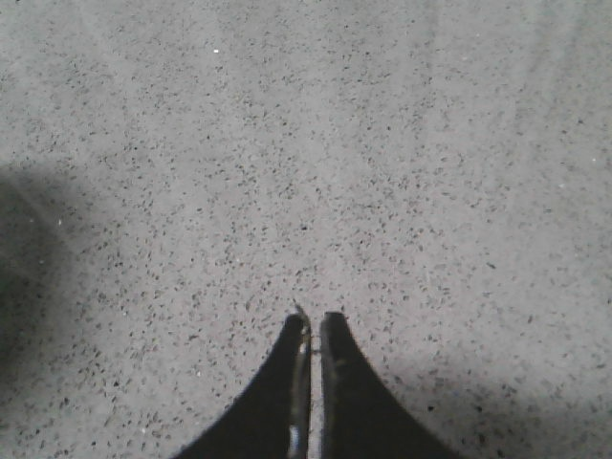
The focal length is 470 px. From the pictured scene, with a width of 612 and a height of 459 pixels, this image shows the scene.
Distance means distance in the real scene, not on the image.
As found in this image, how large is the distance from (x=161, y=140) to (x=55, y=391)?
0.516 ft

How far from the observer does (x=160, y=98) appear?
32.5 cm

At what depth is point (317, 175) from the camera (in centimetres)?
26.3

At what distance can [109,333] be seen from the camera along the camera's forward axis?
0.708 feet

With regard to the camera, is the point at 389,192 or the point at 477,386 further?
the point at 389,192

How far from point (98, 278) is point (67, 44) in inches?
9.73

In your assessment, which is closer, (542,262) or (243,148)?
(542,262)

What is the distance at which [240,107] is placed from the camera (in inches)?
12.19

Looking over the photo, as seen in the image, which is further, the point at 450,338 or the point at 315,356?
the point at 450,338

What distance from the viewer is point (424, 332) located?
0.651 feet

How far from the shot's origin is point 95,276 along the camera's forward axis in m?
0.24

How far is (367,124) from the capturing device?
284mm

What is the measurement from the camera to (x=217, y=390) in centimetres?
19.3

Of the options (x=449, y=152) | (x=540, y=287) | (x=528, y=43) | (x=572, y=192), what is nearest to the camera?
(x=540, y=287)

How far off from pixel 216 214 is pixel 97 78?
0.18m

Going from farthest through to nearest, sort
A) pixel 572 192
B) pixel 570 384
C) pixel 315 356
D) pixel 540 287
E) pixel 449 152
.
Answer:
pixel 449 152 > pixel 572 192 > pixel 540 287 > pixel 570 384 > pixel 315 356

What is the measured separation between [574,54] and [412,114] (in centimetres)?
11.6

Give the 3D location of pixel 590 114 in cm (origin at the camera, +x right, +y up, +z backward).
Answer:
(15.9, 6.0, -26.8)

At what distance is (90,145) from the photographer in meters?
0.30

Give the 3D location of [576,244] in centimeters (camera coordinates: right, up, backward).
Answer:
(12.2, -1.1, -21.6)

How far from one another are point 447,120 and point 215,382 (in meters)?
0.19

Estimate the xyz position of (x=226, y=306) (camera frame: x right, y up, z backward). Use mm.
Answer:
(-39, -40, -217)

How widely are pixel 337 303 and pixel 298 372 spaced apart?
0.13m
